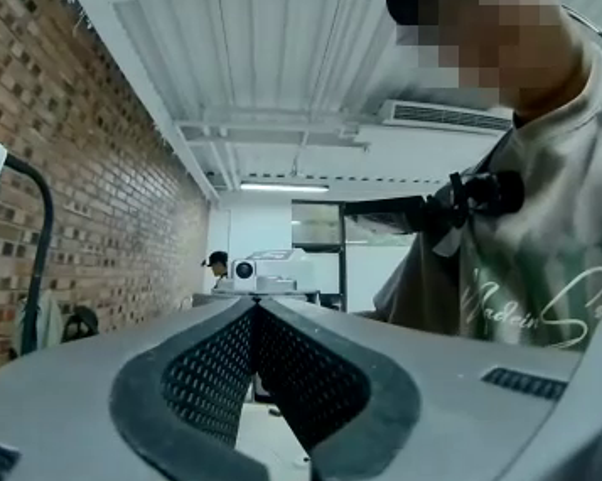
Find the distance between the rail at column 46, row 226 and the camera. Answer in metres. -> 0.41
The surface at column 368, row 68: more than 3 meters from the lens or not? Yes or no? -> No.
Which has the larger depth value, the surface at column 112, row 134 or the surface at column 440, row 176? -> surface at column 440, row 176
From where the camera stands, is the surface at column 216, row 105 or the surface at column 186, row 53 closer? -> surface at column 186, row 53
